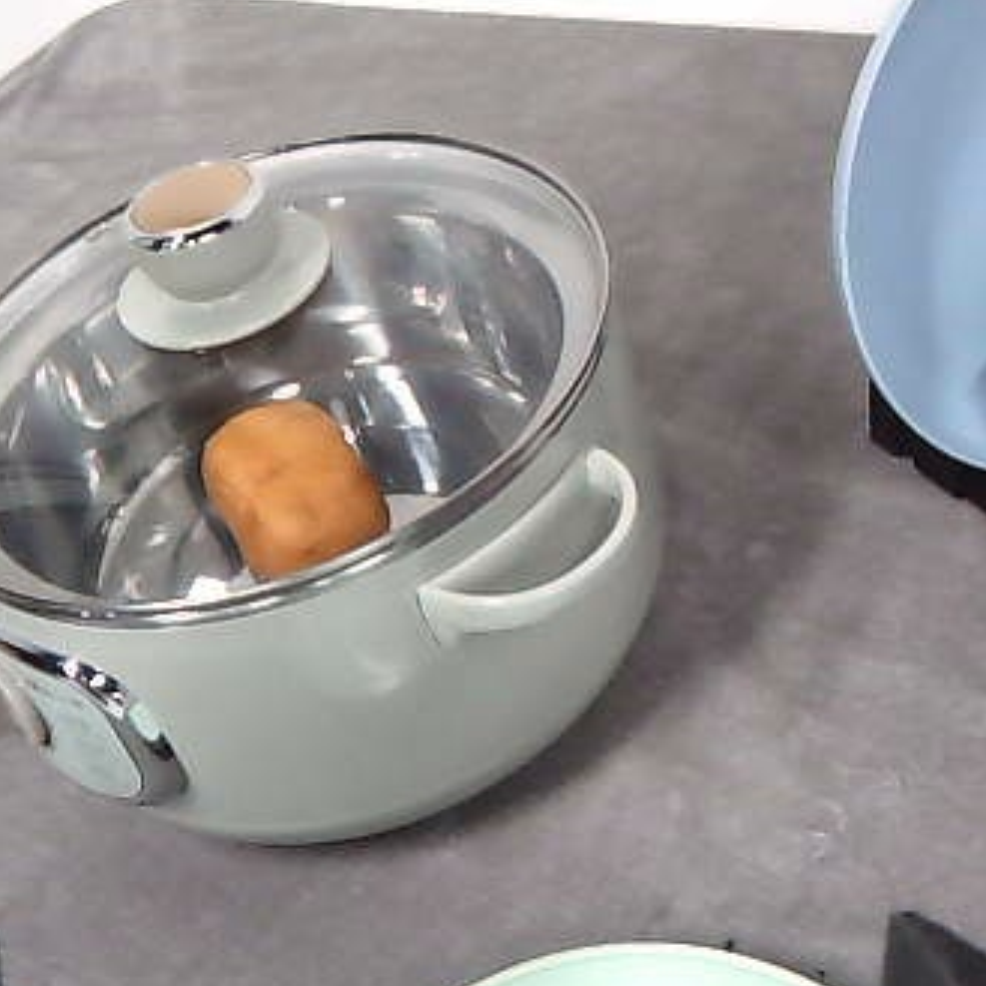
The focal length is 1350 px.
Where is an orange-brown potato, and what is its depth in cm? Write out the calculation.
Position in the image: (301, 498)
Opposite edges: (229, 520), (352, 450)
Size in pixels = √((352 − 229)² + (520 − 450)²) = 142 px
True size ≈ 4.9 cm
Distance = focal length × true size / size in pixels = 1350 × 4.9 / 142 = 46.6 cm
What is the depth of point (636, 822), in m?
0.456
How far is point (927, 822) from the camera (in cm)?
43.2
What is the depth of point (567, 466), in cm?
39.9
